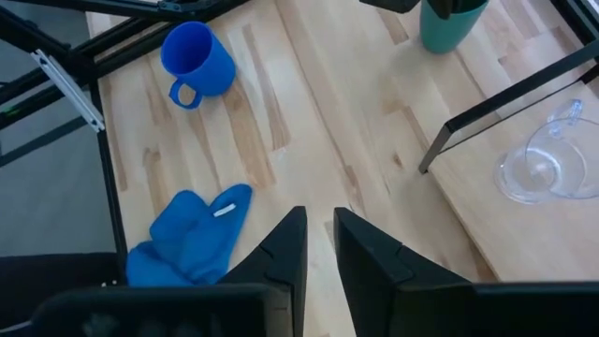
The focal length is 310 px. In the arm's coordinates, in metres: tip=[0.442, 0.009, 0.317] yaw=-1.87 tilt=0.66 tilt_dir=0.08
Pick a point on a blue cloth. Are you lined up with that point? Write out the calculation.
Blue cloth: pixel (180, 260)
Going straight down, the gripper lands at: (371, 237)
Offset right in the image ≈ -0.273 m
Offset up in the image ≈ -0.036 m
Image right, in the arm's axes = (cos(yaw), sin(yaw)) = (cos(-1.87), sin(-1.87)) = (-0.295, -0.956)
Image up, in the arm's axes = (-sin(yaw), cos(yaw)) = (0.956, -0.295)
Move = offset right × image right + offset up × image up = -0.273 × (-0.295, -0.956) + (-0.036) × (0.956, -0.295) = (0.046, 0.272) m
Target = tip + move = (0.442, 0.009) + (0.046, 0.272) = (0.488, 0.281) m
Length of the move = √(0.046² + 0.272²) = 0.276 m
Lined up (within 0.02 m)? 0.276 ≥ 0.02, so no
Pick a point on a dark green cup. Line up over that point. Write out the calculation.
Dark green cup: pixel (444, 33)
Going straight down, the gripper lands at: (371, 237)
Offset right in the image ≈ 0.105 m
Offset up in the image ≈ 0.245 m
Image right, in the arm's axes = (cos(yaw), sin(yaw)) = (cos(-1.87), sin(-1.87)) = (-0.295, -0.956)
Image up, in the arm's axes = (-sin(yaw), cos(yaw)) = (0.956, -0.295)
Move = offset right × image right + offset up × image up = 0.105 × (-0.295, -0.956) + 0.245 × (0.956, -0.295) = (0.203, -0.173) m
Target = tip + move = (0.442, 0.009) + (0.203, -0.173) = (0.645, -0.164) m
Length of the move = √(0.203² + (-0.173)²) = 0.267 m
Already lined up (within 0.02 m)? 0.267 ≥ 0.02, so no
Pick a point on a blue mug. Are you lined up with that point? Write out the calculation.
Blue mug: pixel (211, 68)
Going straight down, the gripper lands at: (371, 237)
Offset right in the image ≈ -0.212 m
Offset up in the image ≈ 0.236 m
Image right, in the arm's axes = (cos(yaw), sin(yaw)) = (cos(-1.87), sin(-1.87)) = (-0.295, -0.956)
Image up, in the arm's axes = (-sin(yaw), cos(yaw)) = (0.956, -0.295)
Move = offset right × image right + offset up × image up = -0.212 × (-0.295, -0.956) + 0.236 × (0.956, -0.295) = (0.288, 0.133) m
Target = tip + move = (0.442, 0.009) + (0.288, 0.133) = (0.730, 0.142) m
Length of the move = √(0.288² + 0.133²) = 0.317 m
Lined up (within 0.02 m)? 0.317 ≥ 0.02, so no
